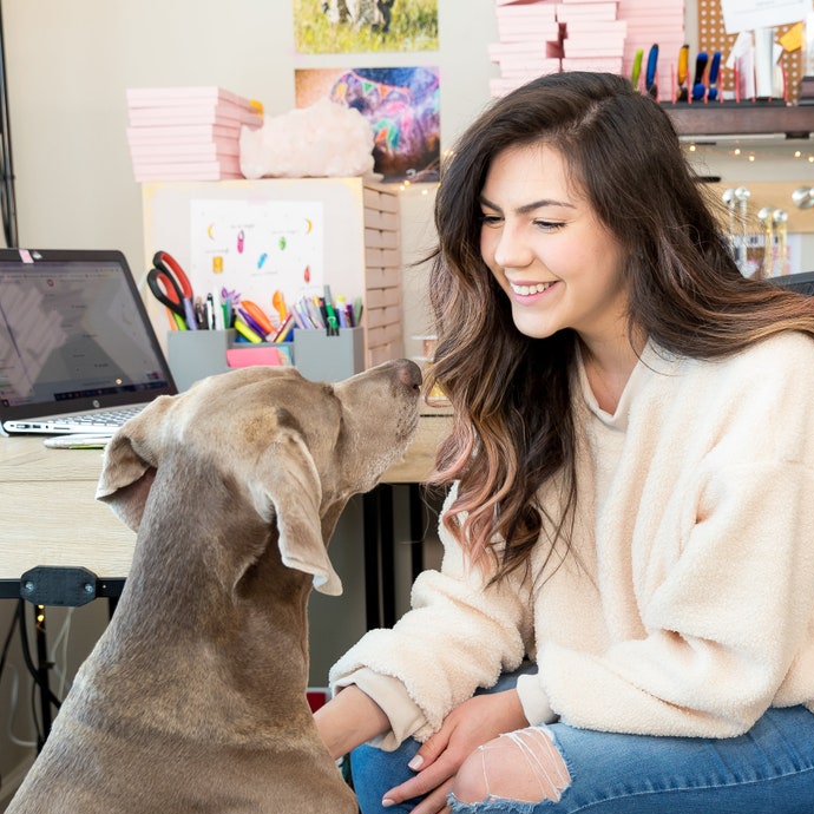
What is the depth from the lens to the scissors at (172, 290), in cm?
212.1
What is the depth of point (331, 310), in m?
2.05
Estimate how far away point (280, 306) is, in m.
2.15
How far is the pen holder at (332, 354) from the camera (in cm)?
202.3
